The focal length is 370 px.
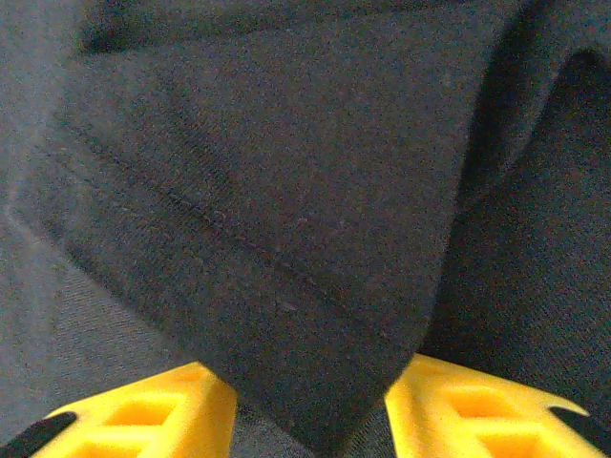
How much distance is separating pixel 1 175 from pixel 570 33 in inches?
6.04

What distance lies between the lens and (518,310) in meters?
0.083

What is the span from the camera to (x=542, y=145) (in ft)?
0.247

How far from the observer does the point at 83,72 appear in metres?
0.096

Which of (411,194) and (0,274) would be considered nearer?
(411,194)

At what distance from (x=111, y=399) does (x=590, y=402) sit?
10.2cm

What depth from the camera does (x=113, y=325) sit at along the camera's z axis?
0.116 m

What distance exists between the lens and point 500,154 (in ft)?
0.255

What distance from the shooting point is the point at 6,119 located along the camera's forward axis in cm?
11.0

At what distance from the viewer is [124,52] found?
0.093 metres

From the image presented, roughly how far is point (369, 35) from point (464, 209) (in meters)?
0.043

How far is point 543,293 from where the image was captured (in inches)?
3.19

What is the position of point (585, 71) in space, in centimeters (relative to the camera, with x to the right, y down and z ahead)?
(5.3, -3.0, 7.1)

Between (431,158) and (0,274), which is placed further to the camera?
(0,274)

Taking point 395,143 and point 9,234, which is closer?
point 395,143

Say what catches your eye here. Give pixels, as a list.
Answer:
- sewn hem [267, 267]

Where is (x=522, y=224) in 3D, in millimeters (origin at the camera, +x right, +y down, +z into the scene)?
(46, -1, 79)

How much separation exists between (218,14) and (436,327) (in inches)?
3.56
